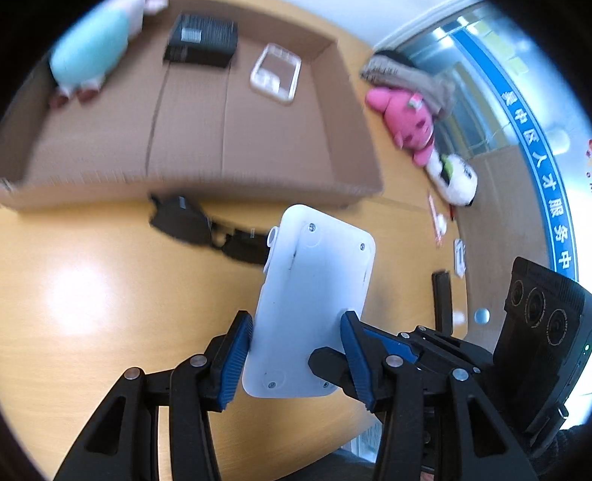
Depth difference? the spot at 453,253 vs. the spot at 187,385. Give it in mm. Use a full sentence.
The camera's distance to the spot at 453,253 is greater than its distance to the spot at 187,385 by 490 millimeters.
Quick one: depth of the spot at 265,251 in mm? Use a full sentence.
The spot at 265,251 appears at a camera distance of 225 millimeters.
i need the depth for the spot at 130,266
Give it in mm. Use a full sentence.
The spot at 130,266 has a depth from the camera of 164 millimeters.
